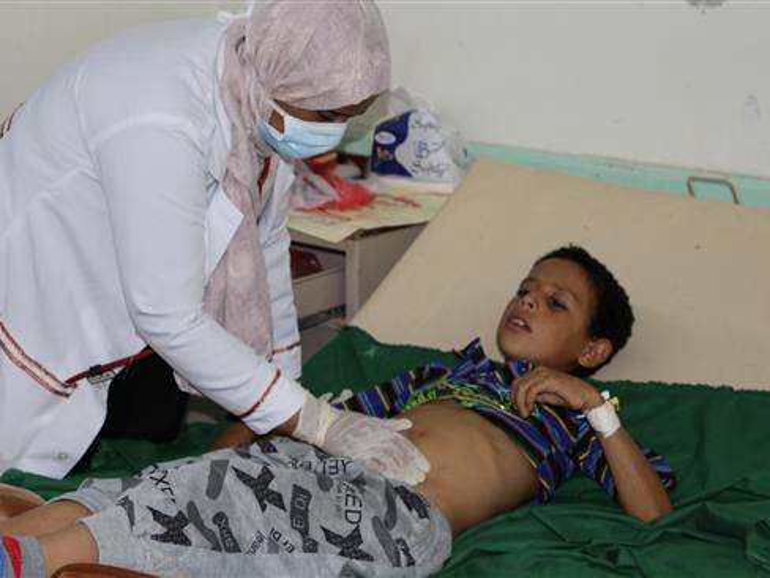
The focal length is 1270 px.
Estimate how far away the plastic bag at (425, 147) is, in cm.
323.8
